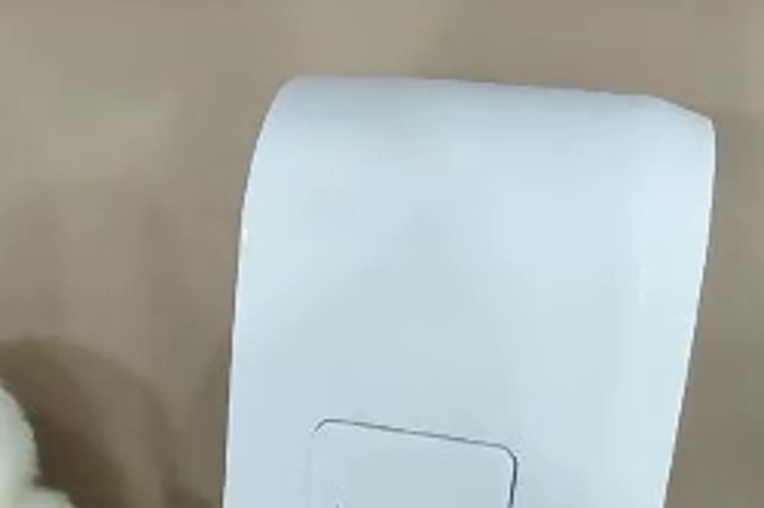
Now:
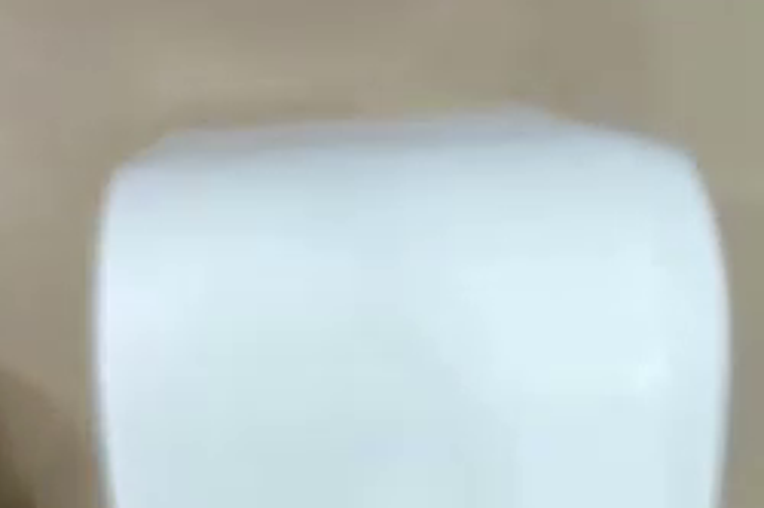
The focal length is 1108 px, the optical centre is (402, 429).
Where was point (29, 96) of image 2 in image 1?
[59, 57]
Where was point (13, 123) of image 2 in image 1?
[47, 88]
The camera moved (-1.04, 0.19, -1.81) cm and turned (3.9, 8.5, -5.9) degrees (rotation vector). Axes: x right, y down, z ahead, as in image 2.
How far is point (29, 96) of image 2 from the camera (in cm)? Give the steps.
In image 1: (59, 57)
Lens distortion: too large to triangulate
Depth ≈ 19.2 cm
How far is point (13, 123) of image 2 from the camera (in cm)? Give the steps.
In image 1: (47, 88)
Lens distortion: too large to triangulate
Depth ≈ 19.3 cm
